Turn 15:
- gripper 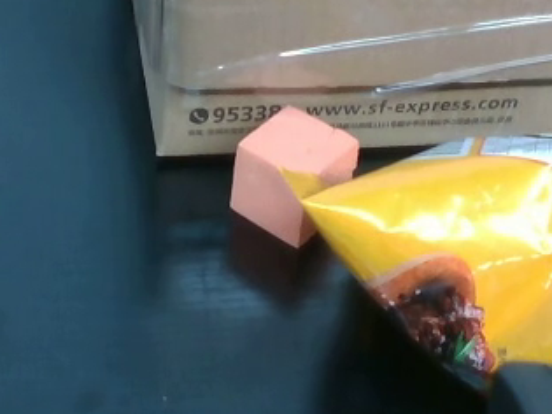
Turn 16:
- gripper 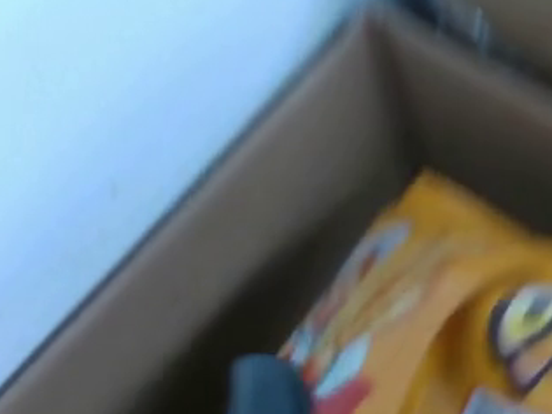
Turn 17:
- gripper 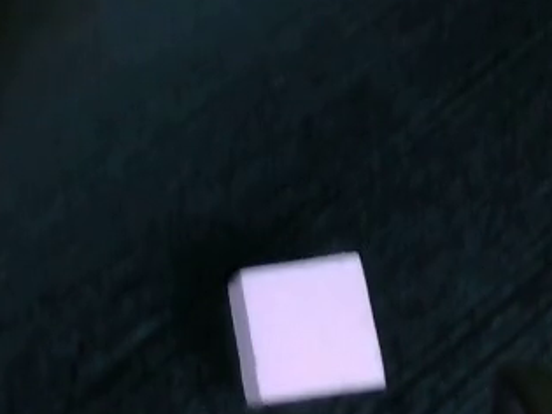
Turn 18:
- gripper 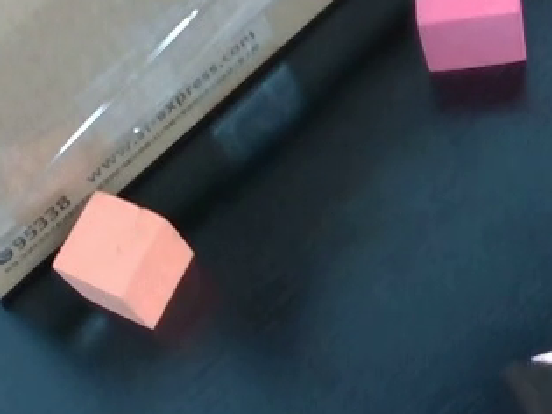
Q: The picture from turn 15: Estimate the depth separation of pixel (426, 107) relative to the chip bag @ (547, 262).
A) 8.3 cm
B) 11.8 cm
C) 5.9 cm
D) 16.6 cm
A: D
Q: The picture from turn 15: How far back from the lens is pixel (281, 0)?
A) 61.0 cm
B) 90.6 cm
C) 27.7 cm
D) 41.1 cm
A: D
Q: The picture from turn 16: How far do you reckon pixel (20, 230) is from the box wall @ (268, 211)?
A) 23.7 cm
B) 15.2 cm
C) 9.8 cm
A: C
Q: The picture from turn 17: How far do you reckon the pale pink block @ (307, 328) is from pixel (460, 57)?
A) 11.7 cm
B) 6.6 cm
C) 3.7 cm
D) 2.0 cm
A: A
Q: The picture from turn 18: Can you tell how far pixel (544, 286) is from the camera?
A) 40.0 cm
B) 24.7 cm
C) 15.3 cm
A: A
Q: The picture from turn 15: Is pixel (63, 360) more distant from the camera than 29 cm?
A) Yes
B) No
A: A
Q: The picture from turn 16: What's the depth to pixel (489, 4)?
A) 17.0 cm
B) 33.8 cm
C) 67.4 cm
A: B
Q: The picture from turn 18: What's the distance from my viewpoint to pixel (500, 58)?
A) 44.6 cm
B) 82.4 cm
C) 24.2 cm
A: A
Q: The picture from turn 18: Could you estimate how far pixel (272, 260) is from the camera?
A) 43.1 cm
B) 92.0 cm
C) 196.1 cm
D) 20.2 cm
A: A
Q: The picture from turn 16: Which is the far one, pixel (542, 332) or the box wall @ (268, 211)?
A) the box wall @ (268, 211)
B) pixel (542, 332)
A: A
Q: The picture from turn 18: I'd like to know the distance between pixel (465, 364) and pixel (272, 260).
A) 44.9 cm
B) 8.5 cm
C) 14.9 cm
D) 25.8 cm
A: B
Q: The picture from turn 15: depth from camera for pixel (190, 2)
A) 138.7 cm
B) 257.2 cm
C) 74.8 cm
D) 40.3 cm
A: D
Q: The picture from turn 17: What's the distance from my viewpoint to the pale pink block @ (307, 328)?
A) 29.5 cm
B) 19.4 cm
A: A
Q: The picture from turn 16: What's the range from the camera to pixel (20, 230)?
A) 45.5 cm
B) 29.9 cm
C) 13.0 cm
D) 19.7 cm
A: B
